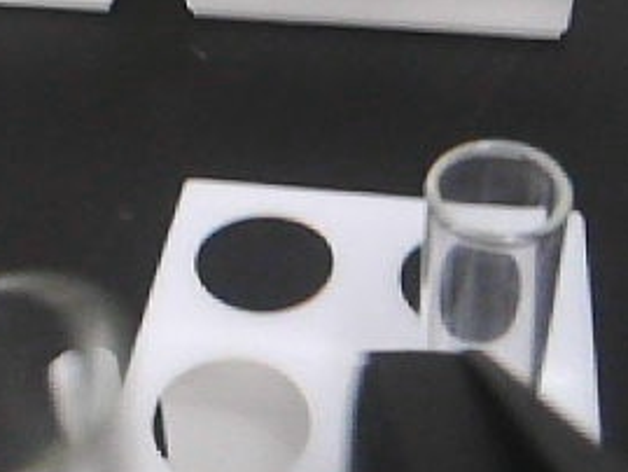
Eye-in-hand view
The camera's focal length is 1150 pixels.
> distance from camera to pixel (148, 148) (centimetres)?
36.1 centimetres
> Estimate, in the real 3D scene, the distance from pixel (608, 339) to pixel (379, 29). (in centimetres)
14.4 centimetres
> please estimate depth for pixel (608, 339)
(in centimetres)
30.8 centimetres
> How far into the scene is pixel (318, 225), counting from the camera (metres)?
0.202 metres
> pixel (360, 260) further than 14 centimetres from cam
Yep
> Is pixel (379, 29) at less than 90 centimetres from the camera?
Yep
